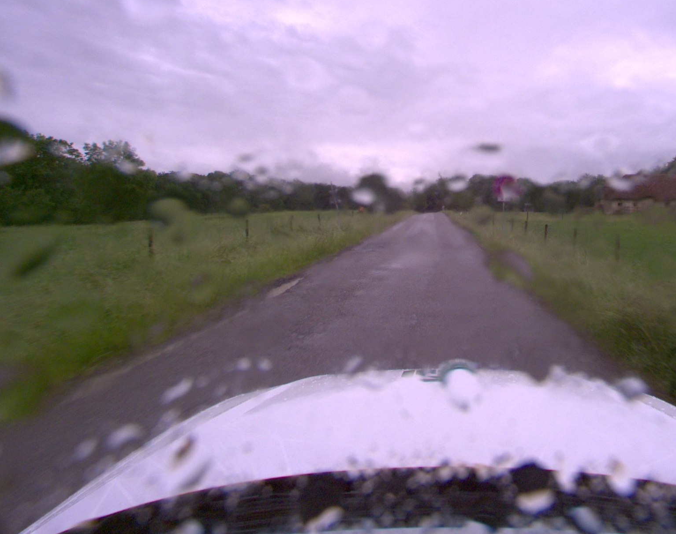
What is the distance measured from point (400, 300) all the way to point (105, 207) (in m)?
71.2

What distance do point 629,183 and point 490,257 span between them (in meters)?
74.8

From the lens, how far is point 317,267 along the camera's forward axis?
11.7 m

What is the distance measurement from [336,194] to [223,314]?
50.1ft

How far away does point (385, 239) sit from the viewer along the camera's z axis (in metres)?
19.1

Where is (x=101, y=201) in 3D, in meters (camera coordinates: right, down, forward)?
(-30.95, -9.25, 65.80)

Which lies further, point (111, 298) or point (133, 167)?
point (133, 167)

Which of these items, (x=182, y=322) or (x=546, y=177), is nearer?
(x=182, y=322)

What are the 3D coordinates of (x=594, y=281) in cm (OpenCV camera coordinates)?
(419, 28, 638)

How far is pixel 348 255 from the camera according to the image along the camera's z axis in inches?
550

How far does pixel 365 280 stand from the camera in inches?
365

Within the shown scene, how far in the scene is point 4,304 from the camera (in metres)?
6.03

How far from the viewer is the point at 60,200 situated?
8747 cm

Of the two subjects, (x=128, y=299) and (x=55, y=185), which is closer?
(x=128, y=299)

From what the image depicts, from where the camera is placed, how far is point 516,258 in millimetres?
11239

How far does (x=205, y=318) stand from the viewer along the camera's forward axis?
680 centimetres

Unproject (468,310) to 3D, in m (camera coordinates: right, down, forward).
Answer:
(2.02, 0.66, 6.40)

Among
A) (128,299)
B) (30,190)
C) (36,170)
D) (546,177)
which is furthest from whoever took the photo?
(36,170)

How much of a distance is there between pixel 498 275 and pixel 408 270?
216 cm

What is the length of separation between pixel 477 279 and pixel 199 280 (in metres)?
5.33

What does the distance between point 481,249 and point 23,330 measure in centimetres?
1267

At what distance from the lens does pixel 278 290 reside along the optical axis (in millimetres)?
10050

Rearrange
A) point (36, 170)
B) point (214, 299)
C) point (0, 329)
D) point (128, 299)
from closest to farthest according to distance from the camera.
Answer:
point (0, 329) → point (128, 299) → point (214, 299) → point (36, 170)
